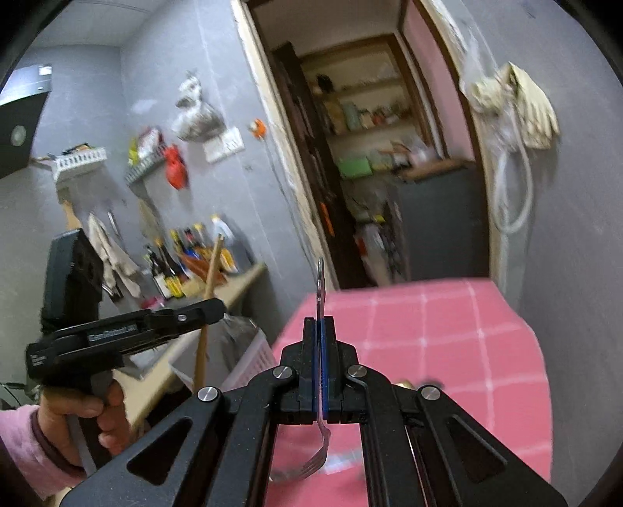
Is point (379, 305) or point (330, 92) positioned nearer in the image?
point (379, 305)

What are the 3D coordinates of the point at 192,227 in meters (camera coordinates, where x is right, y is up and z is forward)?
(-0.554, 0.161, 0.992)

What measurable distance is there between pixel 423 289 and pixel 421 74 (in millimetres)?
1794

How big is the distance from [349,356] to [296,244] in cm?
84.9

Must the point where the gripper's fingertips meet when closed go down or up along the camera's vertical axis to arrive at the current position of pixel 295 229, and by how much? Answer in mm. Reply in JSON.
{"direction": "up", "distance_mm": 166}

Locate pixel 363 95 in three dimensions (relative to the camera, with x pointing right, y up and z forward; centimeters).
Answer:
(43.9, 145.6, 168.1)

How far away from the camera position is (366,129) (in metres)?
1.780

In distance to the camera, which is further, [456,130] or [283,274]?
[456,130]

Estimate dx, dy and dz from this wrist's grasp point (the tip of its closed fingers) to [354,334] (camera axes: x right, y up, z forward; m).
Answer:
(0.078, -0.101, 0.318)

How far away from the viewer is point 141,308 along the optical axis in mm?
894

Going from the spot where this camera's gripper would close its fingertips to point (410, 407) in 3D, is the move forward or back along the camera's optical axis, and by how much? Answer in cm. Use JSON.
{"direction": "back", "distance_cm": 6.6}

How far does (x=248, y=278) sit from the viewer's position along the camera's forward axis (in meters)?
0.893

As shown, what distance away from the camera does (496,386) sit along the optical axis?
0.223 m

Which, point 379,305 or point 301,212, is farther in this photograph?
point 301,212

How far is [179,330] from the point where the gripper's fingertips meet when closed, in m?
0.118

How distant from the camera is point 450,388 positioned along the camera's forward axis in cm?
26.3

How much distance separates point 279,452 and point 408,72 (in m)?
2.255

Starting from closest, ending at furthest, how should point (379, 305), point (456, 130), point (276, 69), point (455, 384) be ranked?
point (455, 384)
point (379, 305)
point (276, 69)
point (456, 130)

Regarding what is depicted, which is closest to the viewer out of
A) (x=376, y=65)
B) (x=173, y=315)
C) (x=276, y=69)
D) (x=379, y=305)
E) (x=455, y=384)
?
(x=173, y=315)

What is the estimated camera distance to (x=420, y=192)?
1060 millimetres

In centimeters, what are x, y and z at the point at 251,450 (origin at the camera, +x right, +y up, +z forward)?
(-1.5, -4.7, 4.5)

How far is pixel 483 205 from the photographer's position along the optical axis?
744 mm

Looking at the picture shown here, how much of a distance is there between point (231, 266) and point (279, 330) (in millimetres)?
421

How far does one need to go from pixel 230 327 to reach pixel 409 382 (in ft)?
0.916

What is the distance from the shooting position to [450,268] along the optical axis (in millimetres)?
1195

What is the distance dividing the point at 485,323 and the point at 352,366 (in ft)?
1.259

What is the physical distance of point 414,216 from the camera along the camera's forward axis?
3.672 ft
